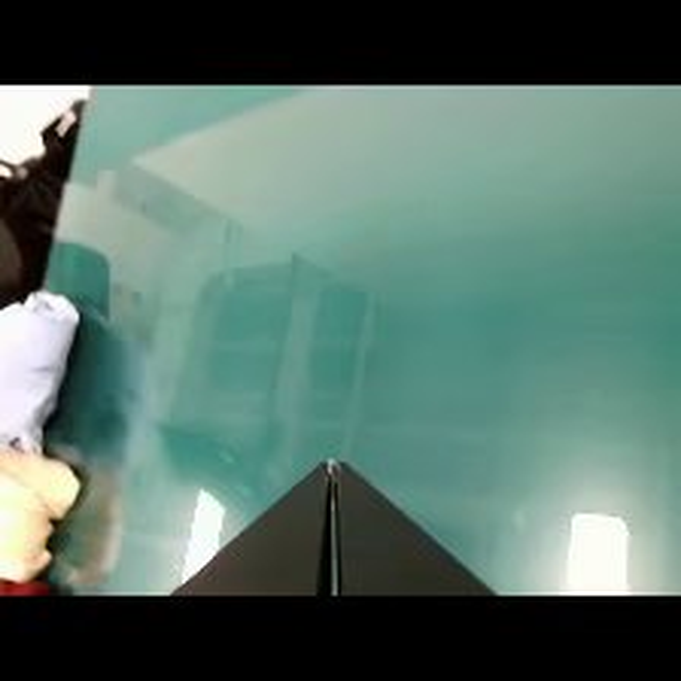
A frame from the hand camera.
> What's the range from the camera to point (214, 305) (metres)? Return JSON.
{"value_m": 0.679}
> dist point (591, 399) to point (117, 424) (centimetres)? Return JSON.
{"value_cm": 49.6}
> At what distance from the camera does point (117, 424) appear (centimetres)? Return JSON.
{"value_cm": 74.7}
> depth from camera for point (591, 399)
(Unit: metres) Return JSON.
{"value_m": 0.415}
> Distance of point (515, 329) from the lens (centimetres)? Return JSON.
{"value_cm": 45.7}
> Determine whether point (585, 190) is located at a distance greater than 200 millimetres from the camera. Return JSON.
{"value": true}
